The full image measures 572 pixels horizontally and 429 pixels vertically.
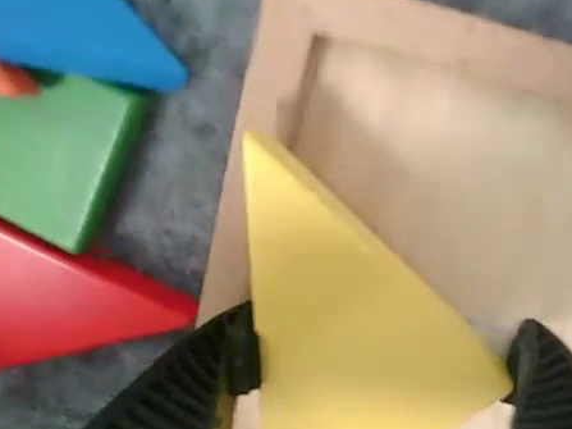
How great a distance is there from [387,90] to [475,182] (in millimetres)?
27

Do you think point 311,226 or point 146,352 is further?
point 146,352

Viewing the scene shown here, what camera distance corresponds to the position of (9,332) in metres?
0.133

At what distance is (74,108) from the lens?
116 mm

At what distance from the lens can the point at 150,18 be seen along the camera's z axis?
115 mm

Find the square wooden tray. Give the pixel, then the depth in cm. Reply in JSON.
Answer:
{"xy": [460, 182], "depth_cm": 11.8}

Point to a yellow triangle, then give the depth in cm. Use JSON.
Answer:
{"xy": [343, 360], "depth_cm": 11.2}

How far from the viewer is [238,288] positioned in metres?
0.124

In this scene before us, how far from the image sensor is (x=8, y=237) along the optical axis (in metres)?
0.125

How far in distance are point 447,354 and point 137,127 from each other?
0.249 feet

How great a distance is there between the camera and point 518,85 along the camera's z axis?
0.102 m

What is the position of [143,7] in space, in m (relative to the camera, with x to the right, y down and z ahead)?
(-0.027, -0.040, 0.115)

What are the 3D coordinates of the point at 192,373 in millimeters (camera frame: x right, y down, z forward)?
(-16, 28, 101)

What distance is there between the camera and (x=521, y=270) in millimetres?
123

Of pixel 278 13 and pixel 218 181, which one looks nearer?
pixel 278 13

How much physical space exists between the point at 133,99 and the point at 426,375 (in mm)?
78

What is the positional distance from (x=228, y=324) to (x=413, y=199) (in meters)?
0.046

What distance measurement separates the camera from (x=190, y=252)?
132 mm
